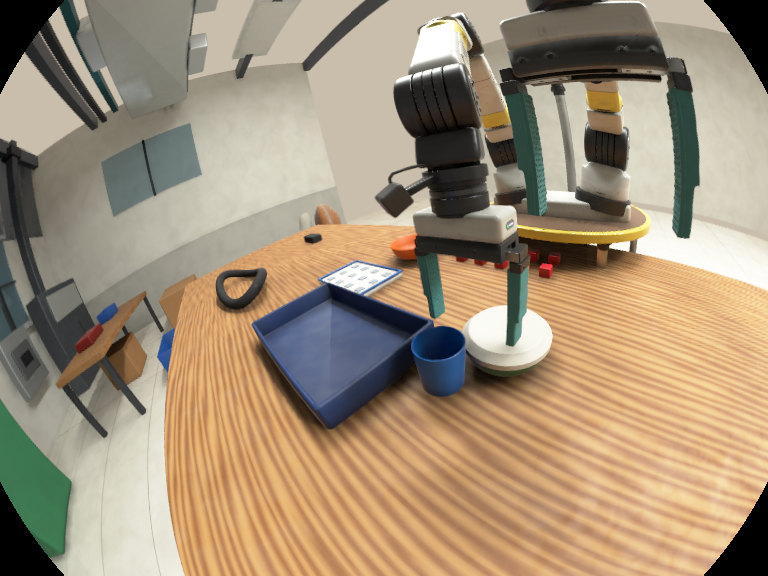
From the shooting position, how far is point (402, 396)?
332 mm

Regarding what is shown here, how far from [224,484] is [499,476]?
0.336 m

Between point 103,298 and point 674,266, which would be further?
point 103,298

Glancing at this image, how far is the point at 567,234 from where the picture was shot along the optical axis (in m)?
0.466

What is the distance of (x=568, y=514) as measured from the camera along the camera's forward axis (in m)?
0.129

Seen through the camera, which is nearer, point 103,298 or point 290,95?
point 103,298

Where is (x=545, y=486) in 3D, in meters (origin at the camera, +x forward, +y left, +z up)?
(0.166, -0.159, -0.195)

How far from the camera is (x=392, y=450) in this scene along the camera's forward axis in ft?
0.849

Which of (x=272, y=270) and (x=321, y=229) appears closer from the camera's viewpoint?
(x=272, y=270)

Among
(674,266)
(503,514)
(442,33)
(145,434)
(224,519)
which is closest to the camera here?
(503,514)

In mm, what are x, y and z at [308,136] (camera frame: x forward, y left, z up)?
(4744, 1618, 3248)

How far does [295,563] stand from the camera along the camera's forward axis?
0.139 metres

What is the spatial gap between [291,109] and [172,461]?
19.554 feet

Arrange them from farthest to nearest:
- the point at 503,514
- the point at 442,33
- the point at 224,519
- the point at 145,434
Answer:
1. the point at 145,434
2. the point at 442,33
3. the point at 224,519
4. the point at 503,514

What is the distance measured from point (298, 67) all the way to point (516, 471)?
6.702 meters

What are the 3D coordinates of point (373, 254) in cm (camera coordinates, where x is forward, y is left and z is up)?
(91.6, 3.7, 11.9)

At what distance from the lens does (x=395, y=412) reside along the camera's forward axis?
310mm

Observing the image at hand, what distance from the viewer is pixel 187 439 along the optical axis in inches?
11.64

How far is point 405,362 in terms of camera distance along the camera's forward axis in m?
0.365

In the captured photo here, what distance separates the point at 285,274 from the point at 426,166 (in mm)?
849

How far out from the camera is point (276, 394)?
0.380 m

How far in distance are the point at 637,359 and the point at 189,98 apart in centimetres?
607.0

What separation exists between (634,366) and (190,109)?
5946 mm
